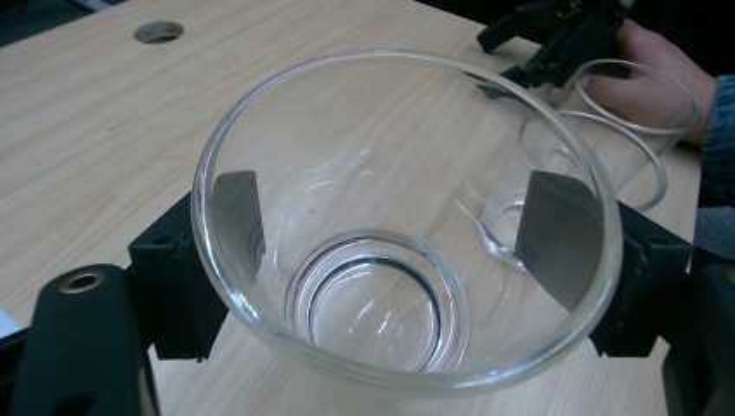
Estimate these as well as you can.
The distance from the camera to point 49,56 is 359 mm.
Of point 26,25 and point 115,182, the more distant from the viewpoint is point 26,25.
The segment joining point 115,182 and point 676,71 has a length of 450 mm.
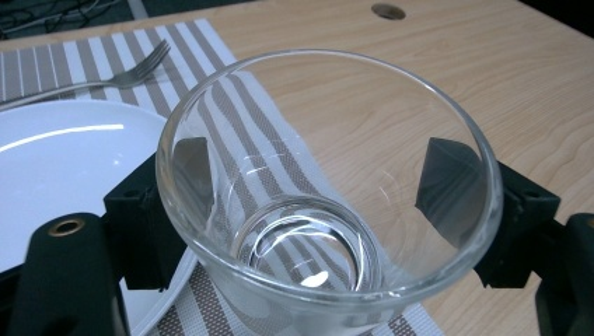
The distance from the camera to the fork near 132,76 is 283 mm.
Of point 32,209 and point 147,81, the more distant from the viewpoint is point 147,81.
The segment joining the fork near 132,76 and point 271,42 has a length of 152 mm.
